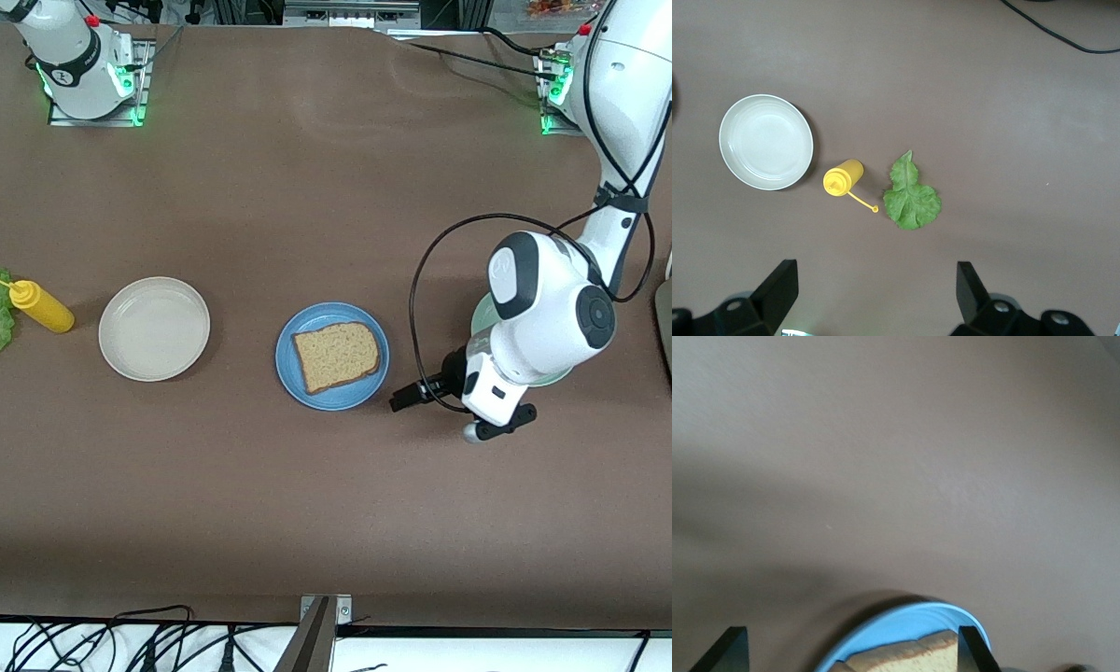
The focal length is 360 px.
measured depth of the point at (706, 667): 11 centimeters
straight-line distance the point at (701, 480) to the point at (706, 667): 12 centimeters
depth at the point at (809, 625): 26 centimeters
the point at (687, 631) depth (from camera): 22 centimeters
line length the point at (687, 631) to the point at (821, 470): 13 centimeters
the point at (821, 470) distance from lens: 24 centimeters
